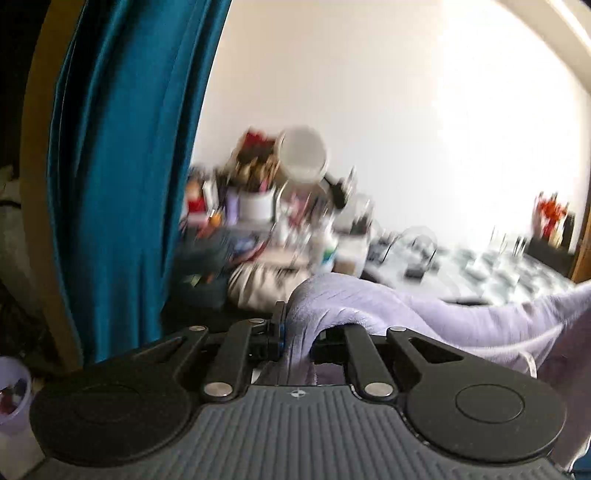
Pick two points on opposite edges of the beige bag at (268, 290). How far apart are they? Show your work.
Physical span ≈ 11.6 cm
Edge pixels: (265, 312), (272, 265)
Apparent span = √((272 - 265)² + (312 - 265)²) = 48 px
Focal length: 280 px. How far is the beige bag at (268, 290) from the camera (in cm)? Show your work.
Depth = focal length · physical span / apparent span = 280 · 11.6 / 48 = 67.7 cm
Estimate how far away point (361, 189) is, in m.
1.115
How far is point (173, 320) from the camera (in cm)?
60.6
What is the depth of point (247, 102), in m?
0.977
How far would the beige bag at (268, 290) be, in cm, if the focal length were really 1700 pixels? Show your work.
Depth = focal length · physical span / apparent span = 1700 · 11.6 / 48 = 410.8 cm
